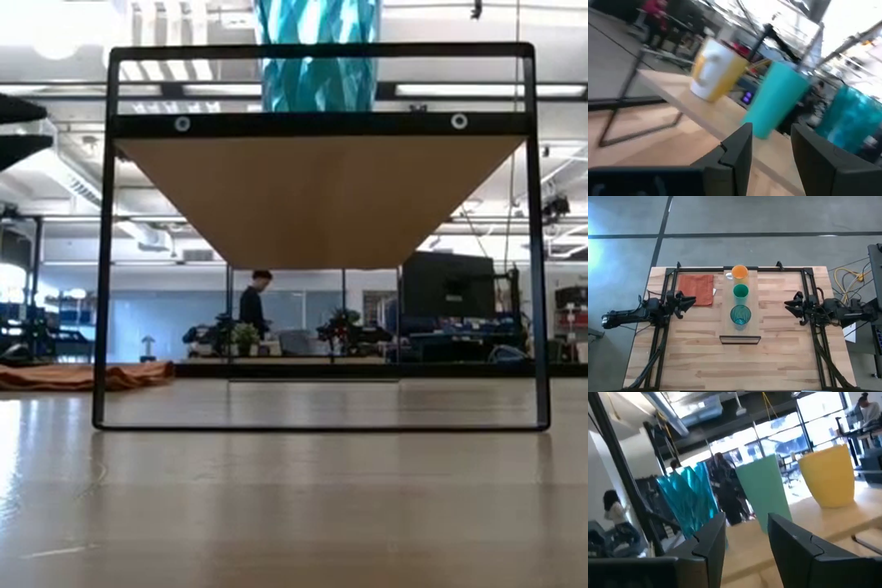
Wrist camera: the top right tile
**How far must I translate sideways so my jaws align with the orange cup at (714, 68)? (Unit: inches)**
3.3 in to the left.

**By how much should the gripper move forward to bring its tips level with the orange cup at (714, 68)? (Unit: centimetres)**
20.6 cm.

